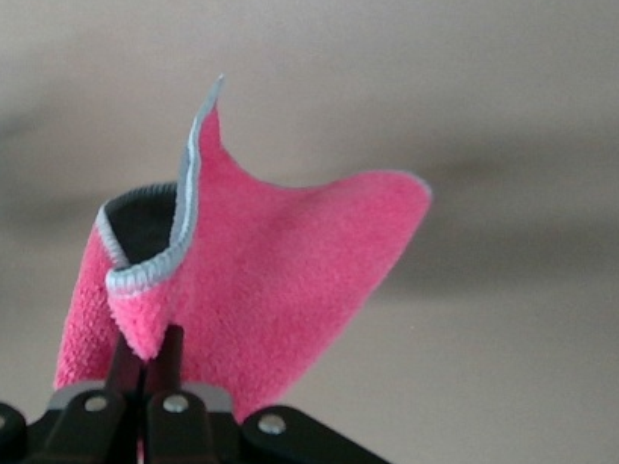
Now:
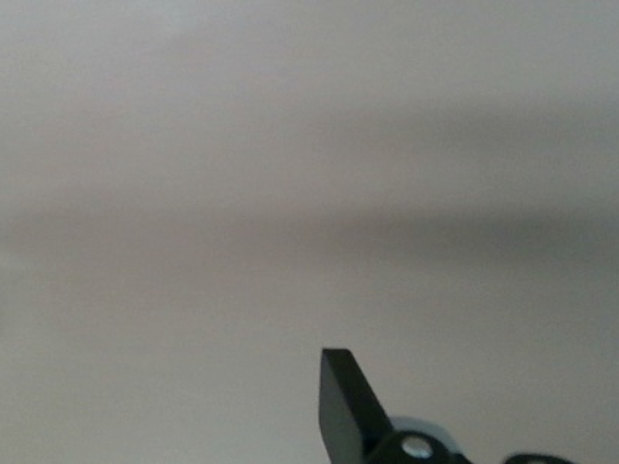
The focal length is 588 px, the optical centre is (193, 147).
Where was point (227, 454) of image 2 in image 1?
[594, 364]
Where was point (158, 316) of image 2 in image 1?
[482, 195]
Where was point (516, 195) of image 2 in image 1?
out of view
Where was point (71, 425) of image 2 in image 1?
[372, 351]
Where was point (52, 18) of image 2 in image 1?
out of view
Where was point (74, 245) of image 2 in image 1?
[363, 124]
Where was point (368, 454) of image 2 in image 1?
on the gripper
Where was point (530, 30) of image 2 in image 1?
out of view
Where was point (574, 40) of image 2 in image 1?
out of view
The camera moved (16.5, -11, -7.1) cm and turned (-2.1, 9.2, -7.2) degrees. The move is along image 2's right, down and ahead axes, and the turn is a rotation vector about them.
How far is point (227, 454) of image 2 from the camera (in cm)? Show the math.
In image 1: (594, 364)
Lens distortion: small
Corrected for the turn = (594, 364) rotated by (2.1, -9.2, 7.2) degrees = (439, 361)
Disparity in x = 439 − 227 = 212 px
Pixels from centre = 439 − 193 = 246 px
Depth = (focal length × move right − pixels from centre × move ahead) ÷ disparity = (588 × 16.5 − 246 × (-7.1)) ÷ 212 = (9702 − (-1746.6)) ÷ 212 = 11448.6 ÷ 212 = 54.0 cm
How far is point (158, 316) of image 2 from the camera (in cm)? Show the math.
In image 1: (482, 195)
Lens distortion: small
Corrected for the turn = (482, 195) rotated by (2.1, -9.2, 7.2) degrees = (366, 199)
Disparity in x = 366 − 158 = 208 px
Pixels from centre = 366 − 193 = 173 px
Depth = (focal length × move right − pixels from centre × move ahead) ÷ disparity = (588 × 16.5 − 173 × (-7.1)) ÷ 208 = (9702 − (-1228.3)) ÷ 208 = 10930.3 ÷ 208 = 52.5 cm
